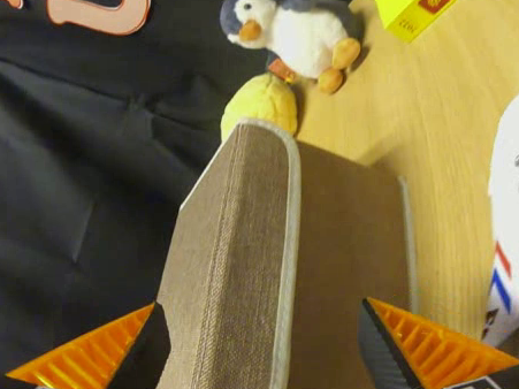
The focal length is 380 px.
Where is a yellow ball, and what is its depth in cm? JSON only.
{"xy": [264, 100], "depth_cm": 61.0}
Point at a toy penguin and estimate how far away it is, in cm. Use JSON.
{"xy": [305, 28], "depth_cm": 50.7}
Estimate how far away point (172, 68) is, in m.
1.047
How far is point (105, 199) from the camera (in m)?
1.026
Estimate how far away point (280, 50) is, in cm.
54.9
